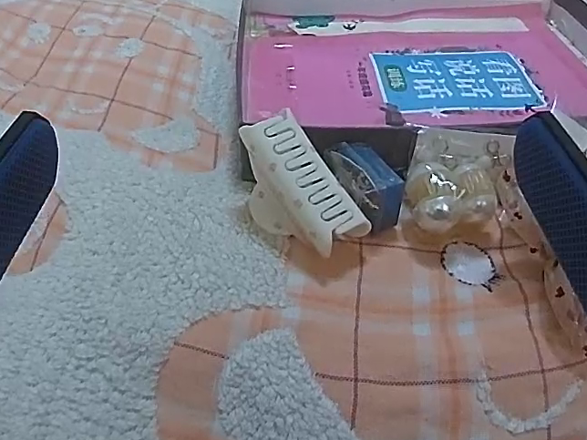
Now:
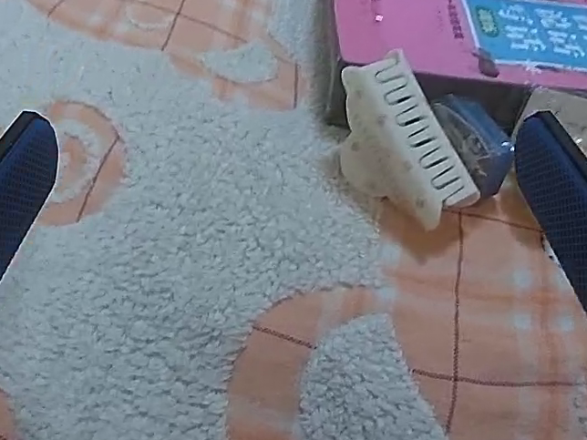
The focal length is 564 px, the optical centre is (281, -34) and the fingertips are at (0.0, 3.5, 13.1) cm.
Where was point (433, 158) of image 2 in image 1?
[321, 196]
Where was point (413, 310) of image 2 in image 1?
[315, 324]
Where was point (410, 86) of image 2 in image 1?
[298, 137]
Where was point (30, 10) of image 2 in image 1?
out of view
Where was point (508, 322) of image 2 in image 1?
[407, 330]
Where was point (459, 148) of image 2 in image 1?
[349, 186]
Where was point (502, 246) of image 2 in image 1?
[402, 267]
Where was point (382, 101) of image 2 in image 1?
[271, 151]
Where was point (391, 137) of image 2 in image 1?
[282, 180]
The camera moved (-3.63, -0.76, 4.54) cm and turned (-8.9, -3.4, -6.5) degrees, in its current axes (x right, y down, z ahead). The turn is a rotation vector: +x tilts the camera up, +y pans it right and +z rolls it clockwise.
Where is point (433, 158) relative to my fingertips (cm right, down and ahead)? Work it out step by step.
In image 1: (321, 196)
Lens distortion: too large to triangulate
Estimated depth ≈ 20.7 cm
Right of the camera ≈ 6.0 cm
Down from the camera ≈ 7.6 cm
From the fingertips = (right, down, depth) − fingertips = (6.0, 7.6, 20.7) − (0.0, 3.5, 13.1) = (6.0, 4.1, 7.6) cm
Would closing now pinch that exact spot? no
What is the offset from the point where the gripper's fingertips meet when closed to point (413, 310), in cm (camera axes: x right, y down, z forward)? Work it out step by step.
In image 1: (315, 324)
Lens distortion: too large to triangulate
Estimated depth ≈ 17.3 cm
Right of the camera ≈ 4.8 cm
Down from the camera ≈ 12.5 cm
From the fingertips = (right, down, depth) − fingertips = (4.8, 12.5, 17.3) − (0.0, 3.5, 13.1) = (4.8, 9.0, 4.2) cm
Would closing now pinch that exact spot? no
